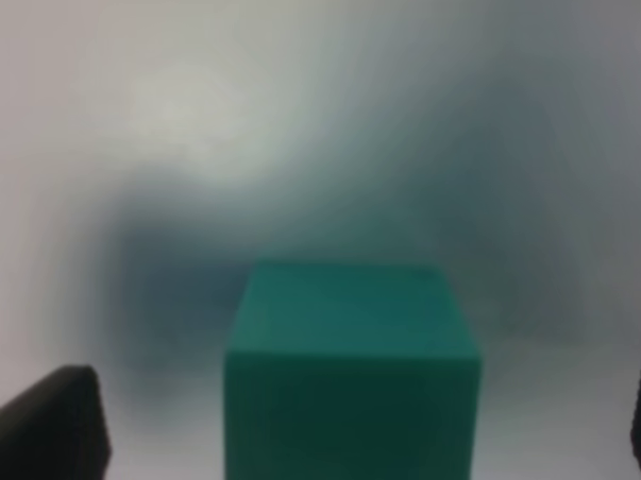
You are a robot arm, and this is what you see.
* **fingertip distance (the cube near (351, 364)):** 15mm
